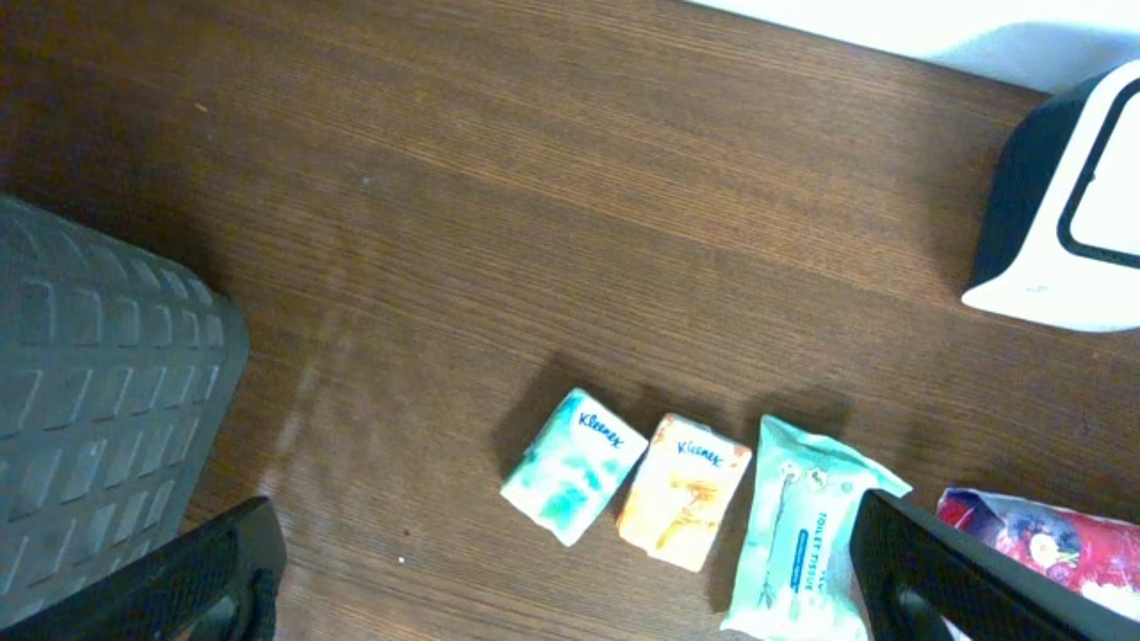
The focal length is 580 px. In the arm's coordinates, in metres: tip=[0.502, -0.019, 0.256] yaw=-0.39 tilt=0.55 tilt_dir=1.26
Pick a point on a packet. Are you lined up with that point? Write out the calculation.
Packet: at (583, 453)
Going straight down, the gripper lands at: (589, 420)
Error right in the picture: about -0.002 m
Error up in the picture: about -0.018 m
Picture right, in the arm's axes = (cos(yaw), sin(yaw)) = (cos(-0.39), sin(-0.39)) = (0.925, -0.380)
Picture up, in the arm's axes = (-sin(yaw), cos(yaw)) = (0.380, 0.925)
Move = error right * picture right + error up * picture up = -0.002 * (0.925, -0.380) + (-0.018) * (0.380, 0.925) = (-0.009, -0.016) m
New position = tip + move = (0.502, -0.019) + (-0.009, -0.016) = (0.493, -0.035) m
Distance to move = sqrt((-0.009)^2 + (-0.016)^2) = 0.018 m
Lined up (within 0.02 m)? 0.018 < 0.02, so yes
